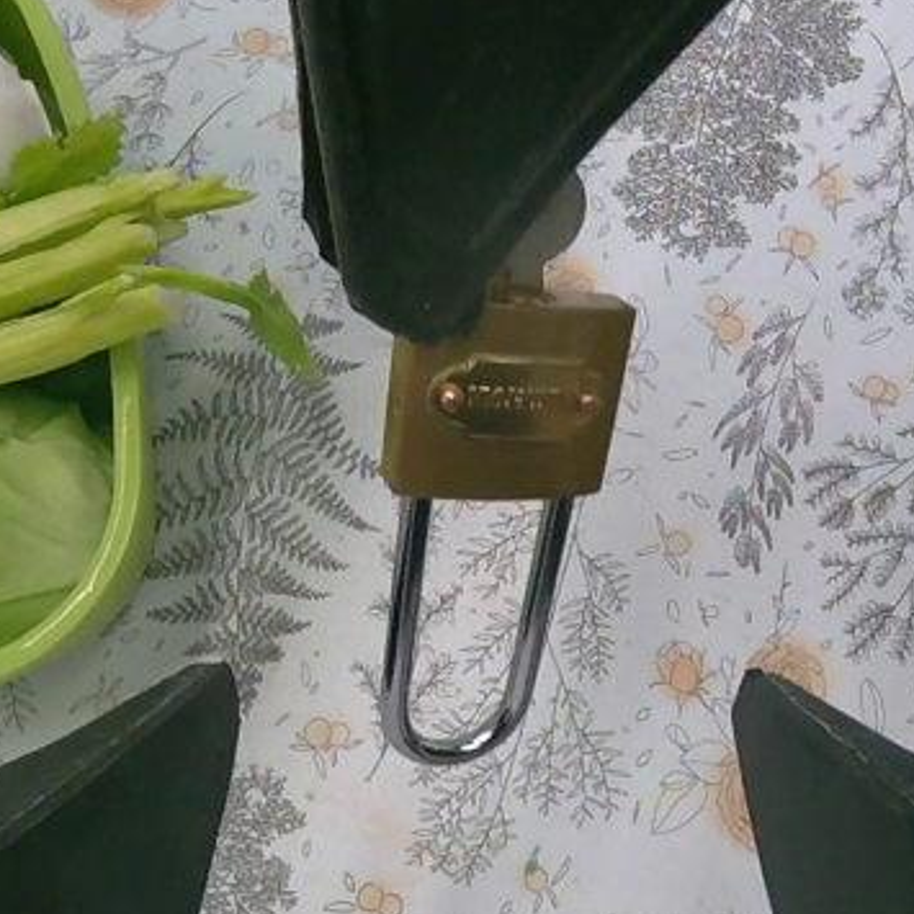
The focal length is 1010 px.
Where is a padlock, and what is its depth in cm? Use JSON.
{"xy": [505, 408], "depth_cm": 12.7}
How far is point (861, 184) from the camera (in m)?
0.406
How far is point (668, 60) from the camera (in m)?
0.100
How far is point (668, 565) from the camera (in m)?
0.376
